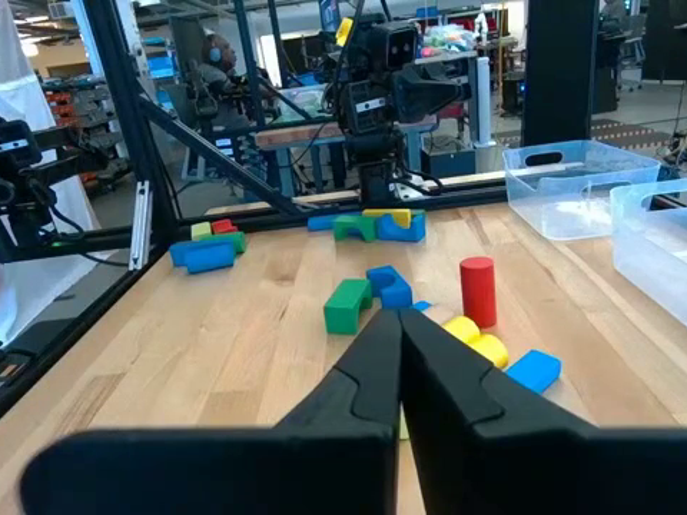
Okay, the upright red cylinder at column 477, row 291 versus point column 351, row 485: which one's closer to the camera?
Point column 351, row 485.

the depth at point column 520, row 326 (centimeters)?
41.6 centimeters.

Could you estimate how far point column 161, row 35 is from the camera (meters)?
4.252 meters.

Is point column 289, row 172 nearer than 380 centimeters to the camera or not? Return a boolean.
True

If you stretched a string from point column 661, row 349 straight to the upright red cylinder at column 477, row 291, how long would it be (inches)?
5.8 inches.

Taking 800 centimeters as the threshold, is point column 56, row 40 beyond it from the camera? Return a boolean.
False

